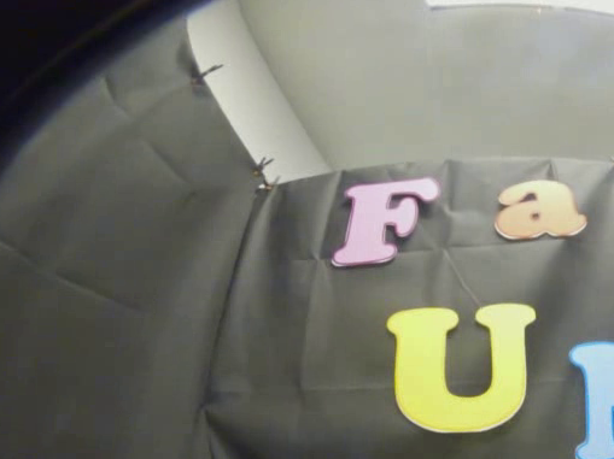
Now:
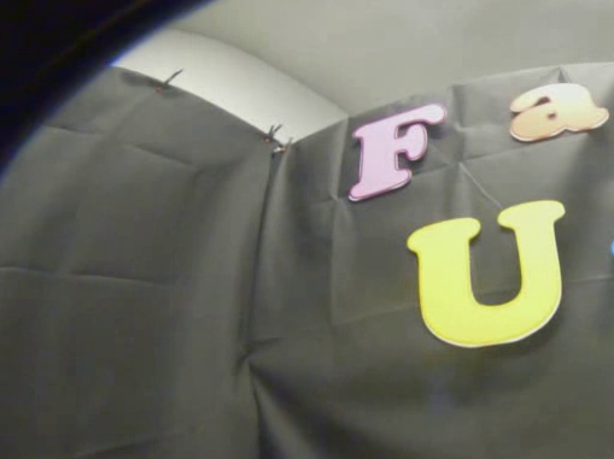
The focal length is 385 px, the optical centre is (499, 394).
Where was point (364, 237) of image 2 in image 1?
[343, 306]
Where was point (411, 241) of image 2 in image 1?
[392, 322]
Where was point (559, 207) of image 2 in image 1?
[530, 312]
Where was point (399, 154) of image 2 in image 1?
[388, 227]
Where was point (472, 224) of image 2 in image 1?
[451, 316]
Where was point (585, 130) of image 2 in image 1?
[563, 236]
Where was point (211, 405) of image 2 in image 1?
[170, 451]
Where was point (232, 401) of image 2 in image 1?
[189, 450]
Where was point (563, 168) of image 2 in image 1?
[538, 271]
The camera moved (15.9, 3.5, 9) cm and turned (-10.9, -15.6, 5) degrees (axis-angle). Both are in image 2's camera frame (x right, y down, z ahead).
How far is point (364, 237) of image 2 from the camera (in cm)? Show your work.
Match in image 1: (343, 306)
Lens distortion: too large to triangulate
Estimated depth ≈ 84.4 cm
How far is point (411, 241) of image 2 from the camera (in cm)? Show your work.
Match in image 1: (392, 322)
Lens distortion: too large to triangulate
Estimated depth ≈ 80.0 cm
